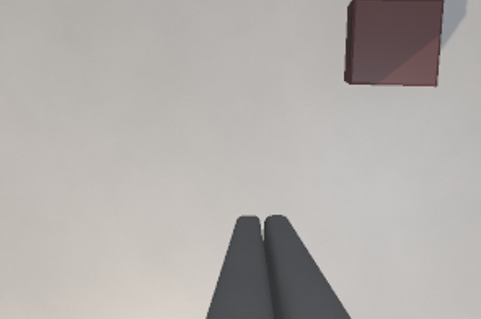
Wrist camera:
In this image, the cube sits on the gripper's right.
In this image, the point at column 431, row 77 sits on the gripper's right.
In this image, the point at column 119, row 277 sits on the gripper's left.
In the camera picture, the jaws need to travel toward the cube by going up.
In this image, the depth of the cube is roughly 0.16 m.
